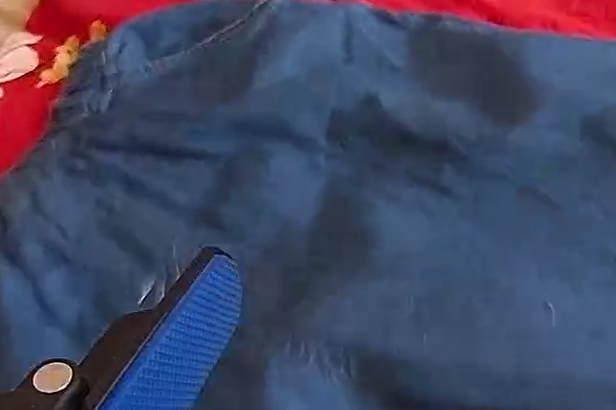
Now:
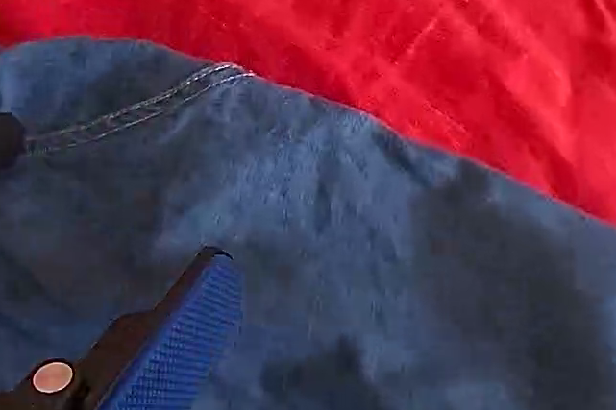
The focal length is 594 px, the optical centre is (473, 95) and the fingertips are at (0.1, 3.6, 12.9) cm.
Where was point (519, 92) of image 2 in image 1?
out of view
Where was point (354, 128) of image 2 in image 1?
[357, 9]
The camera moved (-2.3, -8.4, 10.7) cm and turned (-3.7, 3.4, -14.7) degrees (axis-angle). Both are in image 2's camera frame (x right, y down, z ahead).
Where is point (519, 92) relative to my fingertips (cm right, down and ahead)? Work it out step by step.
Match in image 1: out of view, so can't triangulate
Depth by eye ≈ 20.5 cm
Right of the camera = (x - centre x) * depth / focal length = (519 - 473) * 20.5 / 594 = 1.6 cm
Down from the camera = (y - centre y) * depth / focal length = (92 - 95) * 20.5 / 594 = -0.1 cm
From the fingertips = (right, down, depth) - fingertips = (1.6, -0.1, 20.5) - (0.1, 3.6, 12.9) = (1.5, -3.7, 7.6) cm
Between the fingers? no
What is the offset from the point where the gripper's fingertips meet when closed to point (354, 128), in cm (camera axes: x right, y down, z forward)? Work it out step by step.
Match in image 1: (357, 9)
Lens distortion: small
With the camera's turn undone = (357, 9) rotated by (3.7, -3.4, 14.7) degrees = (350, -64)
Disparity in y = -64 - 128 = -192 px
Pixels from centre = -64 - 95 = -159 px
Depth = (focal length * move down - pixels from centre * move ahead) / disparity = (594 * (-8.4) - (-159) * 10.7) / (-192) = (-4989.6 - (-1701.3)) / (-192) = -3288.3 / (-192) = 17.1 cm
Right of the camera = (x - centre x) * depth / focal length = (354 - 473) * 17.1 / 594 = -3.4 cm
Down from the camera = (y - centre y) * depth / focal length = (128 - 95) * 17.1 / 594 = 1.0 cm
From the fingertips = (right, down, depth) - fingertips = (-3.4, 1.0, 17.1) - (0.1, 3.6, 12.9) = (-3.5, -2.6, 4.2) cm
Between the fingers? no
